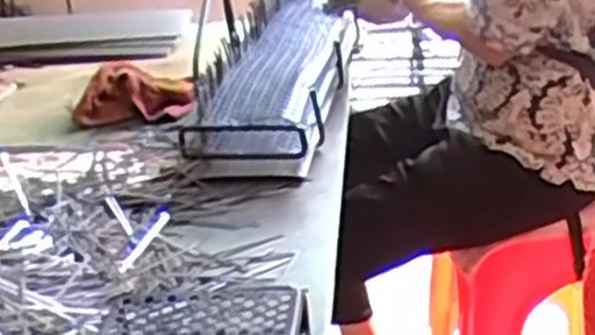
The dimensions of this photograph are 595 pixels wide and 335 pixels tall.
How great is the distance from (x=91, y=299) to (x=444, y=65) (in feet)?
7.024

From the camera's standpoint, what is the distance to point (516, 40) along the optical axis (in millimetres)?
1086

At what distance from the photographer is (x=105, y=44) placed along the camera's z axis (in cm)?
169.0

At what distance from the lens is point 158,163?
1119mm

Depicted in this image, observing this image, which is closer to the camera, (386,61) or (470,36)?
(470,36)

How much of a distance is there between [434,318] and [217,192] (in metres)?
0.745

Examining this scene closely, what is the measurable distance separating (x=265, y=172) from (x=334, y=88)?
0.887 ft

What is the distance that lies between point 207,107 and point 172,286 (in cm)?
29.2

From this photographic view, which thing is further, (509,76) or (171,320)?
(509,76)

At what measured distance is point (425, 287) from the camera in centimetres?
162.6

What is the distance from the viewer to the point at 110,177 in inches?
43.10

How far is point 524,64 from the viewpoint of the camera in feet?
3.705

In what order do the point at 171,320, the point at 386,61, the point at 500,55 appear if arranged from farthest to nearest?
the point at 386,61, the point at 500,55, the point at 171,320

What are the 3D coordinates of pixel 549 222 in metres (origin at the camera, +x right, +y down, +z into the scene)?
(0.342, 0.075, 1.182)

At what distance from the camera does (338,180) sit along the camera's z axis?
1.076 meters

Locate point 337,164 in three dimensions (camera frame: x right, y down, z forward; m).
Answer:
(0.051, -0.004, 1.112)

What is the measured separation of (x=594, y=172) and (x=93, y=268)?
663mm

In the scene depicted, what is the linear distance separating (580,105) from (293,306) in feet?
2.037

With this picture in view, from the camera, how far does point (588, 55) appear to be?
1116mm

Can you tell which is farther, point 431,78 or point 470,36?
point 431,78

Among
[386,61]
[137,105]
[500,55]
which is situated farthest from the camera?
[386,61]

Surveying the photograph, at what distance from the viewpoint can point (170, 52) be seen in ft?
5.427

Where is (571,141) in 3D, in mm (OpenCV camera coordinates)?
(354, -34, 1121)
